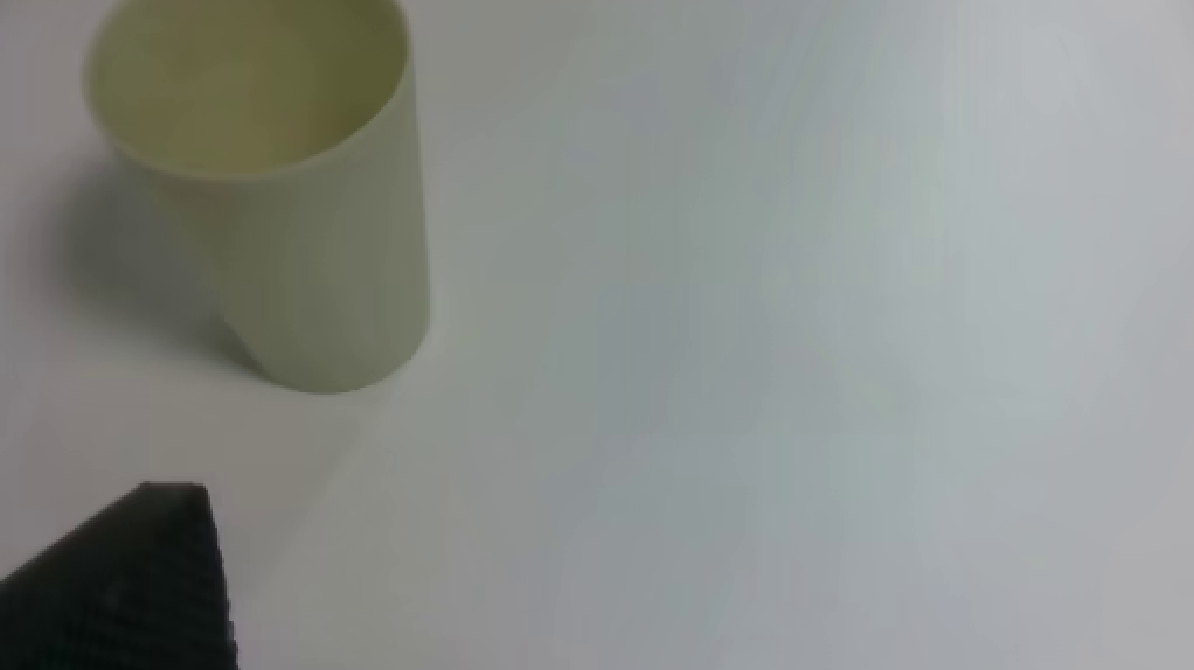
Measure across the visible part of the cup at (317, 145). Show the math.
Actual size ≈ 6.0 cm
Edges: (181, 234), (412, 84)
Size in the image = √((412 − 181)² + (234 − 84)²) = 275 px
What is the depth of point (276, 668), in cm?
11.9
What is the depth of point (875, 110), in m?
0.474
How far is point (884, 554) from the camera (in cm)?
37.4
